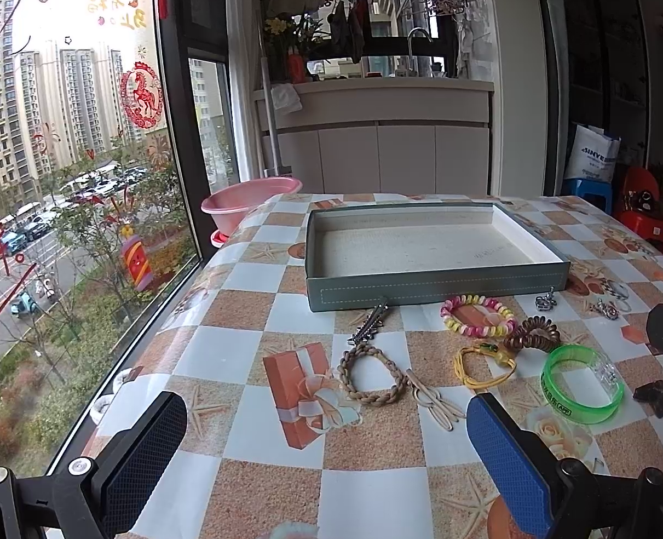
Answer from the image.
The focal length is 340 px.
1. Depth reading at the spot at pixel (307, 55)? [centimetres] Roughly is fine. Leave out the unit.
157
2. Depth of the spot at pixel (380, 473) from the viewer? [centimetres] Roughly is fine. Leave out the unit.
17
3. Which one is more in the foreground, the spot at pixel (261, 273) or the spot at pixel (338, 429)?
spot at pixel (338, 429)
4. How long would a straight line from the spot at pixel (459, 229) to the spot at pixel (338, 429) be? [centimetres] Roughly is fine. Leave out the unit.
37
5. Which is closer to the camera if you compare the spot at pixel (538, 93) and the spot at pixel (459, 229)?
spot at pixel (459, 229)
6. Not the pixel distance, the real one: how far is the spot at pixel (538, 93) from the spot at pixel (380, 473)? [centimetres] Roughly is fine. Leave out the unit.
173
7. The spot at pixel (124, 244) — depth? [centimetres] Roughly is fine. Leave out the unit.
89
8. need distance the spot at pixel (261, 273) to the spot at pixel (124, 244)
[centimetres] Roughly is fine. Leave out the unit.
75
